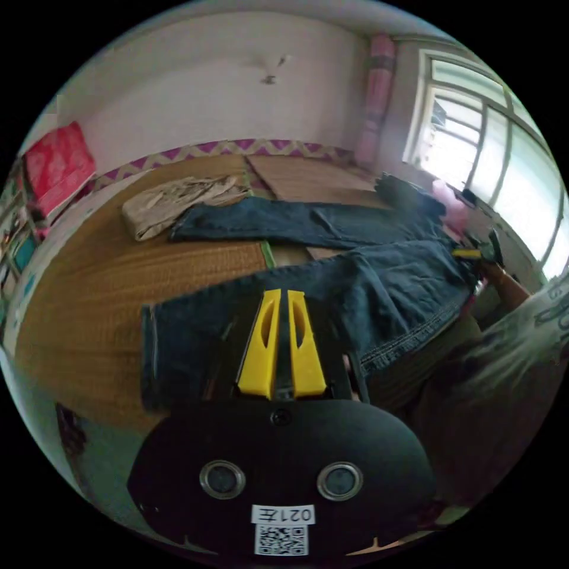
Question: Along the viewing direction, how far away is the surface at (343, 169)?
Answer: ~1254 mm

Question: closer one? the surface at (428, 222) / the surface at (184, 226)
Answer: the surface at (184, 226)

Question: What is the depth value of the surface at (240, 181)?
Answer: ~597 mm

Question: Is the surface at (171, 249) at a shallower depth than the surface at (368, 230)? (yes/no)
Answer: yes

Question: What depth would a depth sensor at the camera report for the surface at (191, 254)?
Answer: ~277 mm

